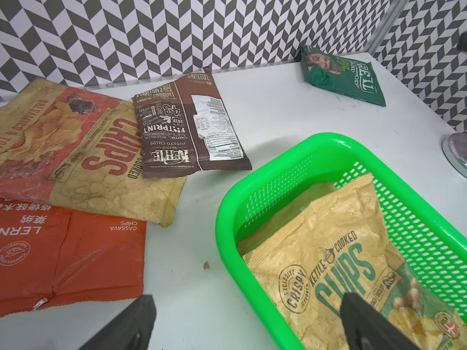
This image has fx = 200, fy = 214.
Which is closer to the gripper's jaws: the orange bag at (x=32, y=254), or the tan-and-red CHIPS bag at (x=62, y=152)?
the orange bag
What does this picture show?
Several snack bags lie on a white table beside a bright green plastic basket with a chips bag in it, with dark gripper fingers at the bottom edge.
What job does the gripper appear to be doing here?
Moving snack bags into or out of a basket
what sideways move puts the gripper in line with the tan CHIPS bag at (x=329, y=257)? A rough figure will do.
right: 119mm
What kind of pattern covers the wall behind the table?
Black, white and grey geometric shapes
